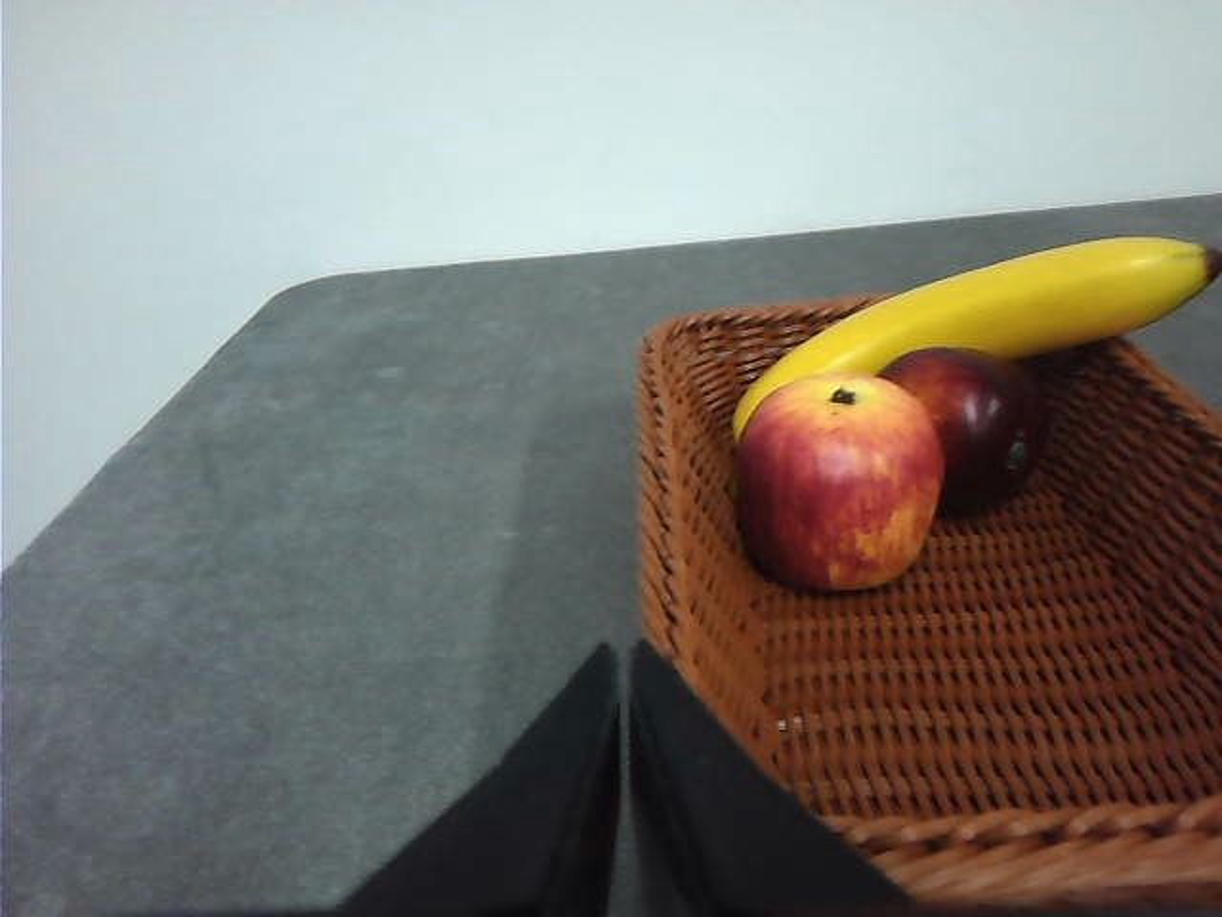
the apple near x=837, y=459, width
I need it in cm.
6.6
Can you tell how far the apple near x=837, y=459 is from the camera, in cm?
27.5
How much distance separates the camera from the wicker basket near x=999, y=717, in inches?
10.2
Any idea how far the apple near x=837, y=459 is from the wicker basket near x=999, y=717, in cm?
9.0
